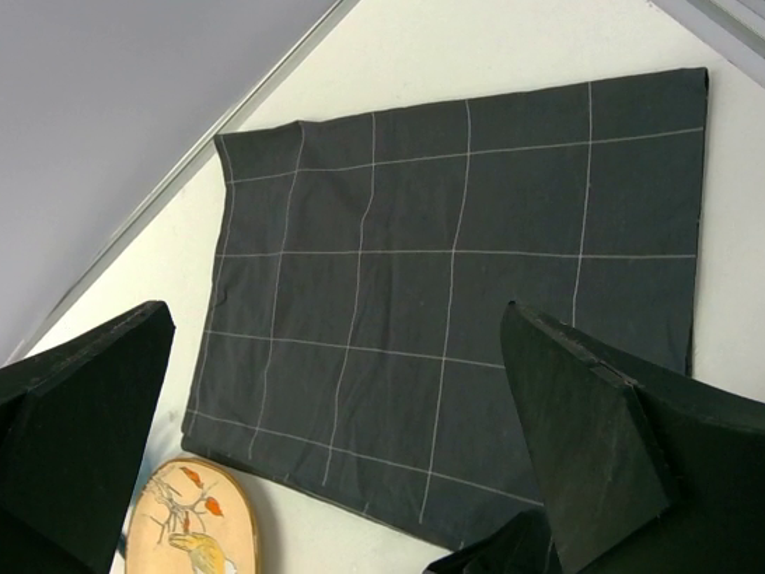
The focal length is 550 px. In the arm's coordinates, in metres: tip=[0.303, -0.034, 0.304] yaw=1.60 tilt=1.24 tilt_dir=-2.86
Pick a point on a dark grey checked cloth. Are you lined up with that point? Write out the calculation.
Dark grey checked cloth: at (383, 237)
Going straight down, the gripper lands at: (593, 369)
Gap right in the image ≈ -0.164 m
Gap up in the image ≈ 0.126 m
Image right, in the arm's axes = (cos(yaw), sin(yaw)) = (cos(1.60), sin(1.60)) = (-0.029, 1.000)
Image up, in the arm's axes = (-sin(yaw), cos(yaw)) = (-1.000, -0.029)
Move = gap right × image right + gap up × image up = -0.164 × (-0.029, 1.000) + 0.126 × (-1.000, -0.029) = (-0.121, -0.168) m
Target = tip + move = (0.303, -0.034) + (-0.121, -0.168) = (0.182, -0.202) m
Distance to move = √((-0.121)² + (-0.168)²) = 0.207 m
Lined up (within 0.02 m)? 0.207 ≥ 0.02, so no
